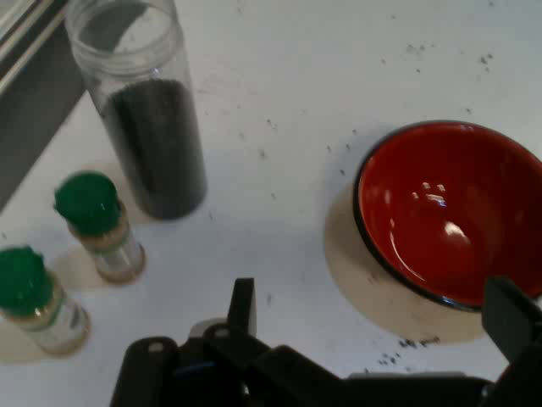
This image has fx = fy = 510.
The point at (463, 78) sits twenty inches from the camera.
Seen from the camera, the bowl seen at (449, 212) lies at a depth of seventeen inches.
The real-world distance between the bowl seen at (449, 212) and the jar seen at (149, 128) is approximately ten inches.
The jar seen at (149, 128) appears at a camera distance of thirteen inches.
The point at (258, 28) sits twenty-one inches from the camera.
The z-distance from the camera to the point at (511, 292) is six inches.
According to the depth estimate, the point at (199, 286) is sixteen inches from the camera.
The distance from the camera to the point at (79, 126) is nineteen inches.
